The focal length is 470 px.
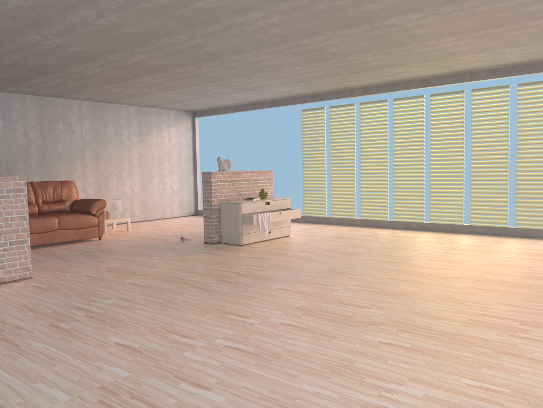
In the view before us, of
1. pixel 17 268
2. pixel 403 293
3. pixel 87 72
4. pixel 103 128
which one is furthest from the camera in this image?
pixel 103 128

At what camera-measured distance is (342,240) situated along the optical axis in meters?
6.97

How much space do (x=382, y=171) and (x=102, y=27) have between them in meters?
5.26

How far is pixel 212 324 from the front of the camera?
130 inches

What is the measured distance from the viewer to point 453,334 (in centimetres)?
298

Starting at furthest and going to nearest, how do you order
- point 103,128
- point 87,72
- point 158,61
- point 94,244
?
point 103,128 → point 94,244 → point 87,72 → point 158,61

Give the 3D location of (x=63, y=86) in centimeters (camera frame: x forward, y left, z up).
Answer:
(754, 334, 188)

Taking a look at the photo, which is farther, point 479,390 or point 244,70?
point 244,70

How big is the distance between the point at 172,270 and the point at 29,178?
4.69 m

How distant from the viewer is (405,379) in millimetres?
2379

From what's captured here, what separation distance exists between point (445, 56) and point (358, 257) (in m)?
2.84

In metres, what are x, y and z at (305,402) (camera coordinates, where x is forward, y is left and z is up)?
(2.16, -0.16, -0.91)

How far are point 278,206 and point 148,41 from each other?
315cm

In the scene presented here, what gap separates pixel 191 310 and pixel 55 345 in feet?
3.28

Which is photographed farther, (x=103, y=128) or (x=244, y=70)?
(x=103, y=128)

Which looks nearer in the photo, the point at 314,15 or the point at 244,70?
the point at 314,15

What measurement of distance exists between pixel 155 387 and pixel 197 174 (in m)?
9.13

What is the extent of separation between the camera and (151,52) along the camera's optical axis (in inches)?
218

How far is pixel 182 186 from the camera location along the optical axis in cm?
1101

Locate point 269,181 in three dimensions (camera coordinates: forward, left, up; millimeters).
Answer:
(7772, 31, 372)

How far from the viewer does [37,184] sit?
7.55 meters

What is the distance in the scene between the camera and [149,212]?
1033 centimetres

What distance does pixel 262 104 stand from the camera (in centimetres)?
981
